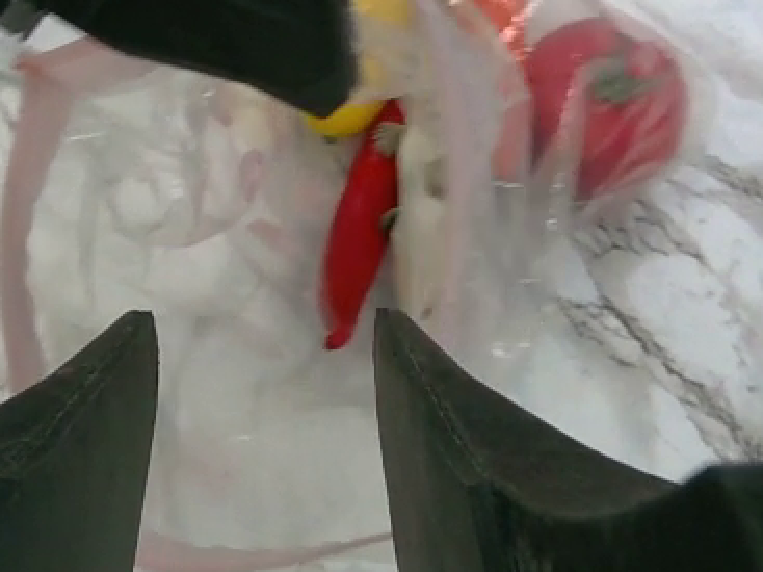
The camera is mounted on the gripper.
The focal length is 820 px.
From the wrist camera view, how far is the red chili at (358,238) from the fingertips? 8.4 inches
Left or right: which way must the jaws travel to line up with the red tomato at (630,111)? right
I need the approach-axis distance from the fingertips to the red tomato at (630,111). 6.8 inches
